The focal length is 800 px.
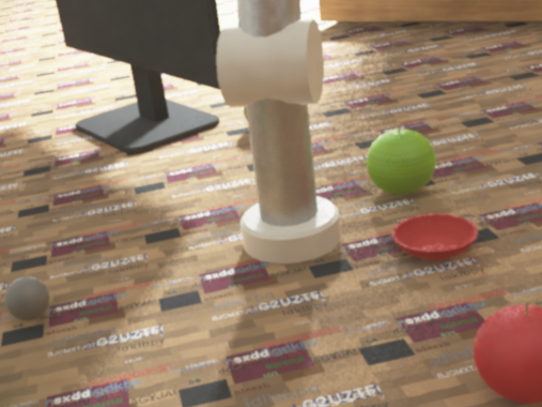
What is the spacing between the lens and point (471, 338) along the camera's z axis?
2.173 ft

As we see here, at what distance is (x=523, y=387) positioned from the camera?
55.5cm

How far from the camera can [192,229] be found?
0.91 metres

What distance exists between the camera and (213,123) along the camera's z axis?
1235 mm

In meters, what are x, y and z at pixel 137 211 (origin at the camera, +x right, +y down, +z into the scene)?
(-0.166, 0.010, 0.980)

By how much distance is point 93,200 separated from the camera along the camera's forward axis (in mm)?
1028

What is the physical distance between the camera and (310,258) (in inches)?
31.81

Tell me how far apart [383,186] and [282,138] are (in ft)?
0.62

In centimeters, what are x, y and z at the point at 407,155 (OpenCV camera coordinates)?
(15.1, -5.2, 89.3)

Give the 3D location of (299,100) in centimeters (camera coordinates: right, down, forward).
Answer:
(2.7, -9.7, 75.6)

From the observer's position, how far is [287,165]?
787mm

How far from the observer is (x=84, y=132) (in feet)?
4.21

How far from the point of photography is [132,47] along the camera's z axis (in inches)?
48.18
